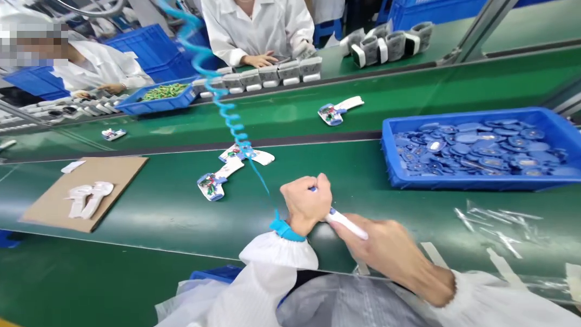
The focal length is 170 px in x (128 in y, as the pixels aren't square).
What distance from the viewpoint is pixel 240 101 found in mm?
813

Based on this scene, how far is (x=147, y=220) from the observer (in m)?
0.40

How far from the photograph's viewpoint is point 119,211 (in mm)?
440

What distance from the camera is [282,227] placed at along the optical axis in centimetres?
25.4

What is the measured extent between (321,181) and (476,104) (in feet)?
2.89

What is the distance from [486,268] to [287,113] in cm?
112.6

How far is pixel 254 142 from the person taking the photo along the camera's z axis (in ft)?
1.60

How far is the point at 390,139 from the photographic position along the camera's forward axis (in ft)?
1.09

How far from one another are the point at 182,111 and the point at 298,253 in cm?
94.3

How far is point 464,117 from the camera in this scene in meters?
0.36

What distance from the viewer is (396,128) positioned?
377mm

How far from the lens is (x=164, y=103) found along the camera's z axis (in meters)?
0.70

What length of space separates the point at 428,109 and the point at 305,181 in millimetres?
782

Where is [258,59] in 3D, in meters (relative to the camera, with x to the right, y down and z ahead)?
(-0.156, -0.651, 0.838)

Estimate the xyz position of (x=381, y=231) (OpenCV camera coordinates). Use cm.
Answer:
(11.7, 11.8, 21.9)

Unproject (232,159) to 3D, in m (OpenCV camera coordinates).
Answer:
(-0.160, -0.013, 0.456)
